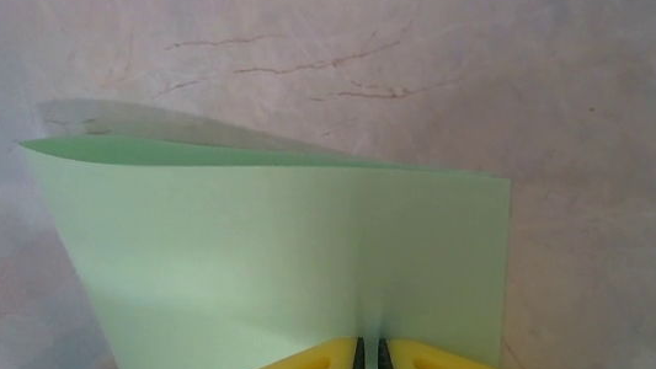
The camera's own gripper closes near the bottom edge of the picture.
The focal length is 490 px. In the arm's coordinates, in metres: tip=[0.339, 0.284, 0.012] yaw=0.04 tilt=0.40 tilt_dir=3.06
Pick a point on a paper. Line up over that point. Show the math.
Paper: pixel (224, 261)
Going straight down, the gripper lands at: (373, 360)
Error right in the picture ≈ -0.031 m
Error up in the picture ≈ 0.016 m
Picture right, in the arm's axes = (cos(yaw), sin(yaw)) = (cos(0.04), sin(0.04)) = (0.999, 0.040)
Picture up, in the arm's axes = (-sin(yaw), cos(yaw)) = (-0.040, 0.999)
Move = error right × picture right + error up × picture up = -0.031 × (0.999, 0.040) + 0.016 × (-0.040, 0.999) = (-0.032, 0.015) m
Goal = tip + move = (0.339, 0.284) + (-0.032, 0.015) = (0.307, 0.299) m
Length of the move = √((-0.032)² + 0.015²) = 0.035 m
Lined up already (within 0.02 m)? 0.035 ≥ 0.02, so no
